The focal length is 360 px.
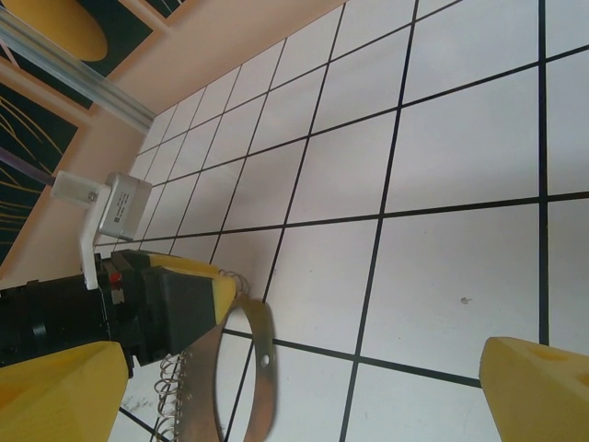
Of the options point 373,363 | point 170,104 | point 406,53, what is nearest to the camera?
point 373,363

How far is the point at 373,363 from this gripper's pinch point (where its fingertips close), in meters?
0.14

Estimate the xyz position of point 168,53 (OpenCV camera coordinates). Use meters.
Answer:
(-0.219, -0.298, 0.630)

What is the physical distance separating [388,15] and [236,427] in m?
0.40

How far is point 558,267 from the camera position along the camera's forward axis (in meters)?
0.18

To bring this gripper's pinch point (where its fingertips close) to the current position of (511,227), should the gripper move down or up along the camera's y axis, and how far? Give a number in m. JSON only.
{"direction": "up", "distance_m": 0.033}

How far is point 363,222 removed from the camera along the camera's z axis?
0.27 meters

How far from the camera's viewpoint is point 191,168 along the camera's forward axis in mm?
532

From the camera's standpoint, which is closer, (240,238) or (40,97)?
(240,238)

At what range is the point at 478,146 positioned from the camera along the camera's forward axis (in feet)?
0.77

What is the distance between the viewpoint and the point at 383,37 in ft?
1.17

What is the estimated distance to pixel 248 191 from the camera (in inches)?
15.72

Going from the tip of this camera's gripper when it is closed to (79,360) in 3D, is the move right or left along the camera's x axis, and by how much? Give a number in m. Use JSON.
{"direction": "left", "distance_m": 0.049}

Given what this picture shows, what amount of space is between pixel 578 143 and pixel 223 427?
11.84 inches

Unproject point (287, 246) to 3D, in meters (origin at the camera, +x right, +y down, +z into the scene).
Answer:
(-0.006, 0.019, 0.318)

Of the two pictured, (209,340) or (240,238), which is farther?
(240,238)

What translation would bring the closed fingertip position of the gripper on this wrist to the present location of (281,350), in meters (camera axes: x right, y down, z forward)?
(-0.012, 0.060, 0.179)

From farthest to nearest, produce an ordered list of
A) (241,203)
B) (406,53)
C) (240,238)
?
(241,203)
(240,238)
(406,53)

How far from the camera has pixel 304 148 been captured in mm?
364

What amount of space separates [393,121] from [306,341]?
0.19m

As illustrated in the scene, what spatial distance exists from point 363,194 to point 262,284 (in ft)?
0.38

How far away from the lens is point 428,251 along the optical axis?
22.7 cm

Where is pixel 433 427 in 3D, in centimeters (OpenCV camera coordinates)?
(7.1, 10.3, 18.4)

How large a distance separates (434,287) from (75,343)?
22.1 cm

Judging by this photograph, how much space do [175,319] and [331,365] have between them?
0.11 metres

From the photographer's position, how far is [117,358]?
9.0 centimetres

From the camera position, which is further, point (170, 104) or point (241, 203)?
point (170, 104)
